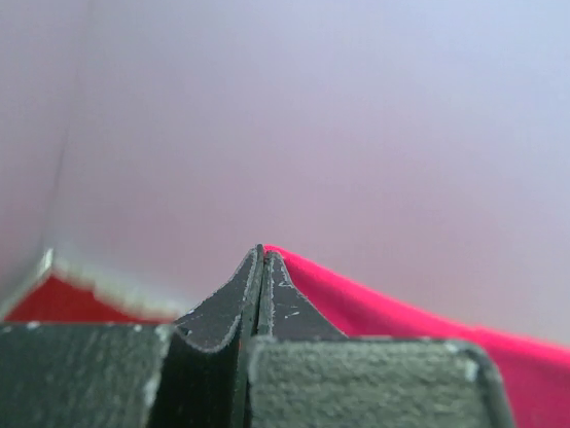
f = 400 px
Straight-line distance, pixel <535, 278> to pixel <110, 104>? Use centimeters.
68.1 centimeters
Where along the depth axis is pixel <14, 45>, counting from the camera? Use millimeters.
370 millimeters
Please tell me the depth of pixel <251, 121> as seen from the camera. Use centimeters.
53.4 centimeters
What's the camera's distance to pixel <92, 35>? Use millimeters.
492 millimeters
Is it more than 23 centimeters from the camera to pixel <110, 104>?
yes
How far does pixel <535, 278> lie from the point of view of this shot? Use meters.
0.629 meters
